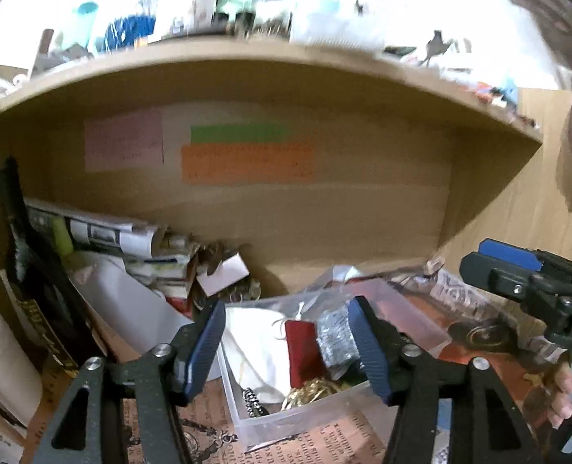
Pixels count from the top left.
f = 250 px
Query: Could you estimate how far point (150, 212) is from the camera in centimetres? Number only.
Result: 36.2
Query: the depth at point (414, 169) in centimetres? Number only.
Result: 42.7
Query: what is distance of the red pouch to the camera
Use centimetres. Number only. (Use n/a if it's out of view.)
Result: 21.9
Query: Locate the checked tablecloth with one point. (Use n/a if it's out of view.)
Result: n/a
